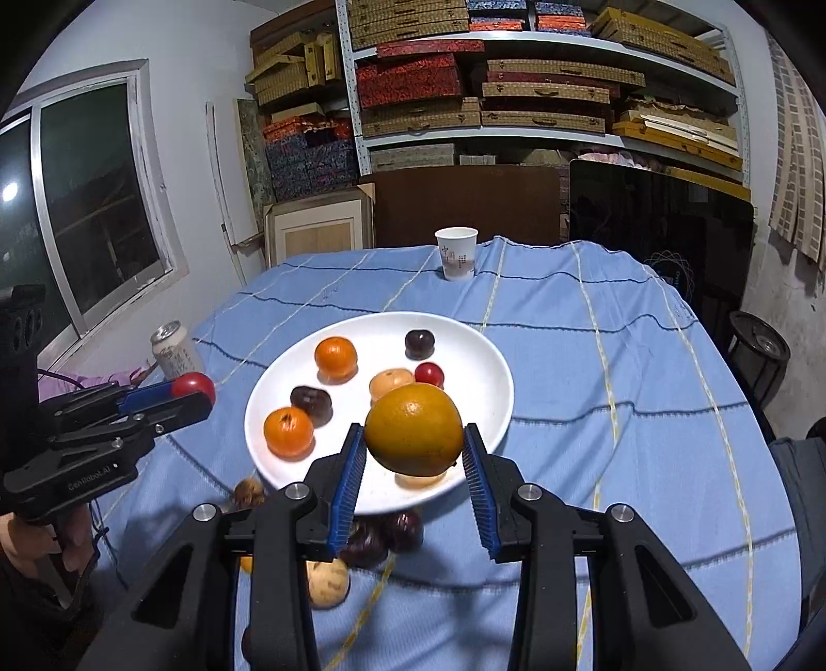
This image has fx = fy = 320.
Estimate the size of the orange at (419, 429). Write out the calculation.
Physical span: about 3.6 cm
Edge pixels: (364, 429), (462, 429)
Apparent span = 462 - 364 = 98 px
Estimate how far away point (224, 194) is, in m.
1.255
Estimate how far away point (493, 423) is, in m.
0.253
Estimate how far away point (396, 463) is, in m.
0.109
